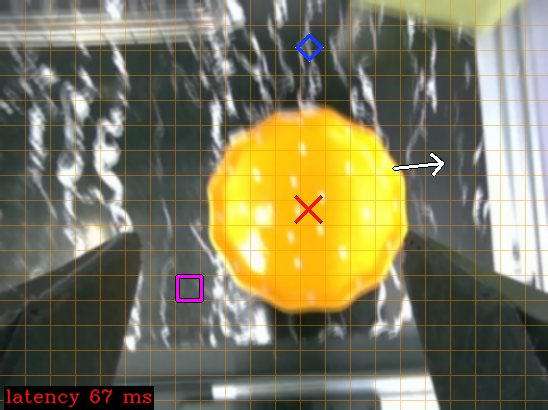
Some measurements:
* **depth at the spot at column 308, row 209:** 466 mm
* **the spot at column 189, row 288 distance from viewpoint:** 477 mm
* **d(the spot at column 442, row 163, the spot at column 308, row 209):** 149 mm
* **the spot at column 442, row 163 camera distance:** 476 mm
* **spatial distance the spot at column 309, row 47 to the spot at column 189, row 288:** 279 mm
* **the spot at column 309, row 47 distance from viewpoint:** 478 mm
